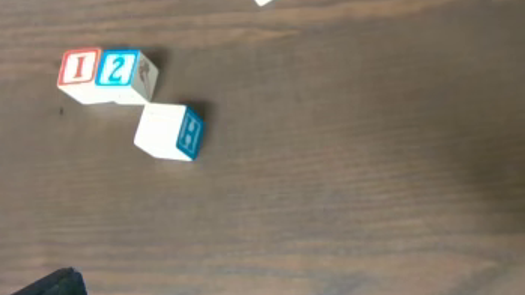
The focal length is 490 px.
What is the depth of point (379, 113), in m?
0.327
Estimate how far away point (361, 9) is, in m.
0.362
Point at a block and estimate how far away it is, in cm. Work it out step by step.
Position in the image: (170, 127)
Opposite edges: (140, 123), (201, 140)
Size in pixels = sqrt((201 - 140)^2 + (140 - 123)^2) = 63 px
Physical size ≈ 4.1 cm
Depth = focal length * physical size / size in pixels = 490 * 4.1 / 63 = 31.9 cm
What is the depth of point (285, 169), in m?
0.325
